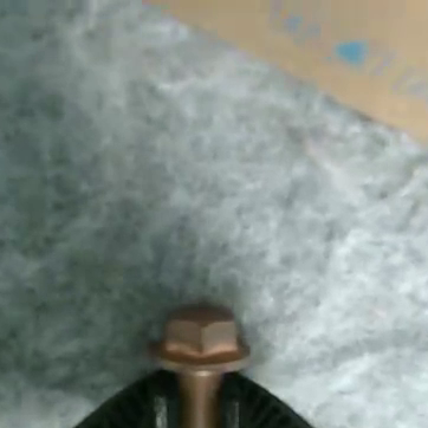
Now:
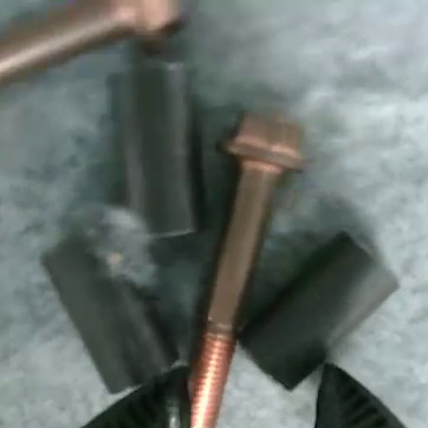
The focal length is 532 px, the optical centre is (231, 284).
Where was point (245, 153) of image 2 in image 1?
moved
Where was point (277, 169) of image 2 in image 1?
moved
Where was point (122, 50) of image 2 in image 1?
out of view
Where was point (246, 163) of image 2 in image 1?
moved
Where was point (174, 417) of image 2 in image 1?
on the gripper
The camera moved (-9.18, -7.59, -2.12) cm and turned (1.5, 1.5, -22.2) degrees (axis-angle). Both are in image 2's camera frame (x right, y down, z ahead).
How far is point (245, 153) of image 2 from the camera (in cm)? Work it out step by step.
Match in image 1: it moved, so can't triangulate
Estimated depth ≈ 10.8 cm
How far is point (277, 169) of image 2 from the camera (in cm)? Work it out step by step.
Match in image 1: it moved, so can't triangulate
Estimated depth ≈ 11.1 cm
